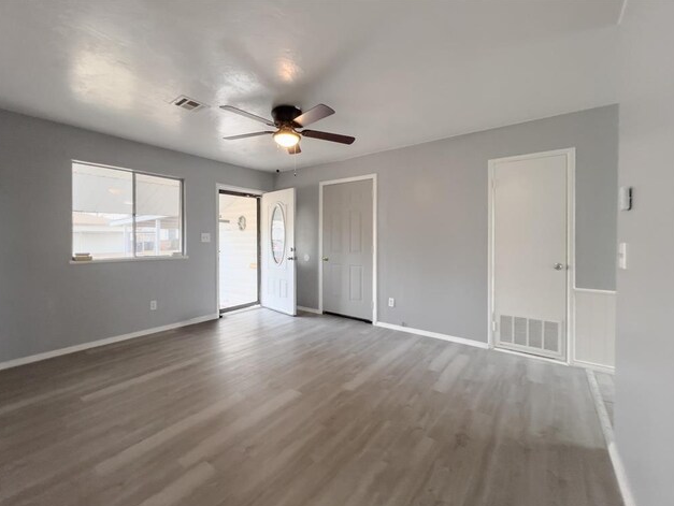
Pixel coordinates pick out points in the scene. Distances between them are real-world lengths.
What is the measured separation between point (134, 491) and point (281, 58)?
2.75m

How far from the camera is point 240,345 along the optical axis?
3552 mm

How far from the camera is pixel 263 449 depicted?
1785 mm

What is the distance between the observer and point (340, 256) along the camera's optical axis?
4.83 m

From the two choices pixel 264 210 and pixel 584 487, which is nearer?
pixel 584 487

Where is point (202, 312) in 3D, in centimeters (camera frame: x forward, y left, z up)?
(460, 213, -94)

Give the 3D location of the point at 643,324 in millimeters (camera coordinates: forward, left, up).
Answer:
(1277, -1345, -317)

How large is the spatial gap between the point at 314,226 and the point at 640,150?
4.22 meters

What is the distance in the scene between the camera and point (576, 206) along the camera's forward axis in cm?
292

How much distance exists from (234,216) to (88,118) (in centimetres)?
328

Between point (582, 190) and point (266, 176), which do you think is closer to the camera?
point (582, 190)

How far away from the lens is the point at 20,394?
240 centimetres

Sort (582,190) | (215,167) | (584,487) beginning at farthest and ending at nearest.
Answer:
(215,167) > (582,190) > (584,487)

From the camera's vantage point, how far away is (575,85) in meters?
2.47

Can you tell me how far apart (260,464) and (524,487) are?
143 centimetres

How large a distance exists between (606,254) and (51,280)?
5.76m

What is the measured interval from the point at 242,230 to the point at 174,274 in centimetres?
207

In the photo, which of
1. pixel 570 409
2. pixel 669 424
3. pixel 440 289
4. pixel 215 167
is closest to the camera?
pixel 669 424

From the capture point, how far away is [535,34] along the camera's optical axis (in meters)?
1.88

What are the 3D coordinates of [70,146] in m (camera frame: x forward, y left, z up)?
(3.31, 3.03, 1.21)

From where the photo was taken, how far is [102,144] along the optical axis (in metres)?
3.55

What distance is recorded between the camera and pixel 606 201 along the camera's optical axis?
9.17 ft

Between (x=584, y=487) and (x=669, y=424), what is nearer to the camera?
(x=669, y=424)
